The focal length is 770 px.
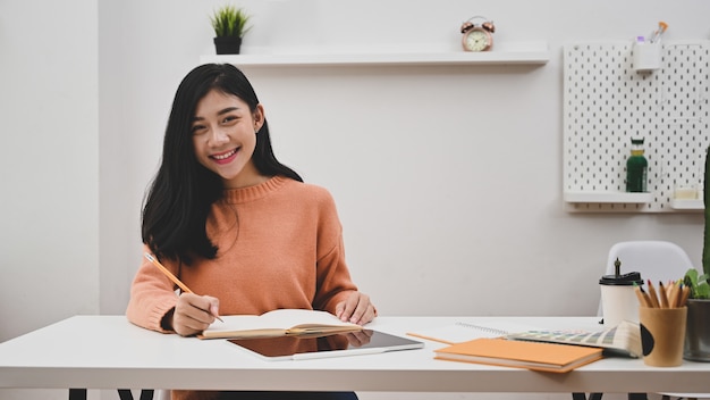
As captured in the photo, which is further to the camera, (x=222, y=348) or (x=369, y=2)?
(x=369, y=2)

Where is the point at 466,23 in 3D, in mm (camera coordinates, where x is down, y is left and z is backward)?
(-710, -450, -3109)

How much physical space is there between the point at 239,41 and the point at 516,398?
1.83 metres

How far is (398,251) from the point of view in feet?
10.5

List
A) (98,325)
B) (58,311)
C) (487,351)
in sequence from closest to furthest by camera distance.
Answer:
(487,351) → (98,325) → (58,311)

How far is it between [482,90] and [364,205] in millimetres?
675

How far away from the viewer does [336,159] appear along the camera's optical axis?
126 inches

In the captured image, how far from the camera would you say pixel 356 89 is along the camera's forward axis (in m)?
3.19

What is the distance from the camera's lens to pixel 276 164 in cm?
208

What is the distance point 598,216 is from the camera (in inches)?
125

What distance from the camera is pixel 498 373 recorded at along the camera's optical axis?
48.1 inches

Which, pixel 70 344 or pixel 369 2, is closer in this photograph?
pixel 70 344

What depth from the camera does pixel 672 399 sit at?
307cm

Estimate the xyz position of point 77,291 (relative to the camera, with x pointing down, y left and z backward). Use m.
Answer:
(0.36, 1.09, -3.02)

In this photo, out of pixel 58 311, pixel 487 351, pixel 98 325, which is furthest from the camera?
pixel 58 311

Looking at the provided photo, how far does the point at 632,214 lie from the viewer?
3154mm

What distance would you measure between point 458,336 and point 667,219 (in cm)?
198

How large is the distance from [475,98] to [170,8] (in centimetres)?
133

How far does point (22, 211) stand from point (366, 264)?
1.38 m

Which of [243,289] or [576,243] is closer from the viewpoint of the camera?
[243,289]

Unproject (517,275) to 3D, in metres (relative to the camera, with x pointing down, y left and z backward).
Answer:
(0.31, -0.67, -3.19)

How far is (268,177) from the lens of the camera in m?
2.06

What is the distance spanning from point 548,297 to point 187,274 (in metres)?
1.81
